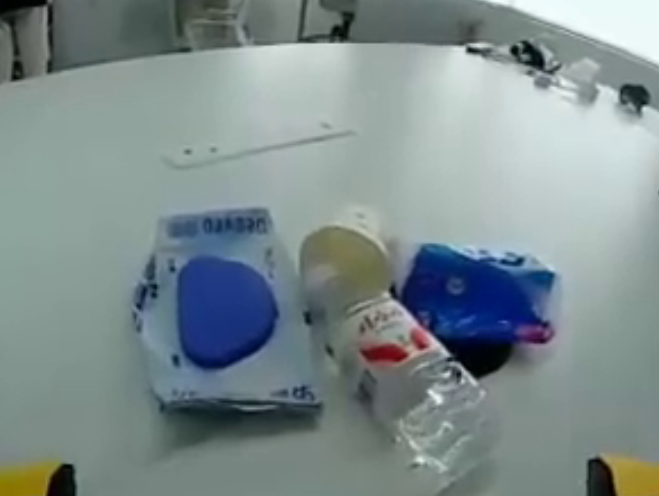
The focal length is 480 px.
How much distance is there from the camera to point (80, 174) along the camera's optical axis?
515 millimetres

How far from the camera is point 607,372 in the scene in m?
0.352

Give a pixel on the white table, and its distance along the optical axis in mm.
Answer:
(44, 240), 405 mm

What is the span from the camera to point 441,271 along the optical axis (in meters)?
0.364

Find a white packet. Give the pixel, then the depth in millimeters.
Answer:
(226, 312), 344 millimeters

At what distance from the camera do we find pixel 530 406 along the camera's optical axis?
316 mm

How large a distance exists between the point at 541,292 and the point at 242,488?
0.283m

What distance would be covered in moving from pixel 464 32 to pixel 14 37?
105.23 inches

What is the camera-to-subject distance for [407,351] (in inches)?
10.93

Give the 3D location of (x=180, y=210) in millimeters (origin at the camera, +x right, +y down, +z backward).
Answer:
(-153, -39, -476)

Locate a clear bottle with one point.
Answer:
(403, 365)

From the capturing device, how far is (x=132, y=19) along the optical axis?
145.4 centimetres

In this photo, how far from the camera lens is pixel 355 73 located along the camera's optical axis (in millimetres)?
1042

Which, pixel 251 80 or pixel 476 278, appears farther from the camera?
pixel 251 80

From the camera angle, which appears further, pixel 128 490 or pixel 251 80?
pixel 251 80

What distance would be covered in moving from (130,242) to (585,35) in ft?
8.515

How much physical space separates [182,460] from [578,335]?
34.3 cm

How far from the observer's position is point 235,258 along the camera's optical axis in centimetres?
40.0

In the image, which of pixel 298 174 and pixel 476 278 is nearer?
pixel 476 278

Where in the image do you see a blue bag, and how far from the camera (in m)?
(480,294), 0.376 m

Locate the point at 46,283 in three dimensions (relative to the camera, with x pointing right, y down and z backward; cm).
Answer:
(-24.0, 2.9, -35.6)
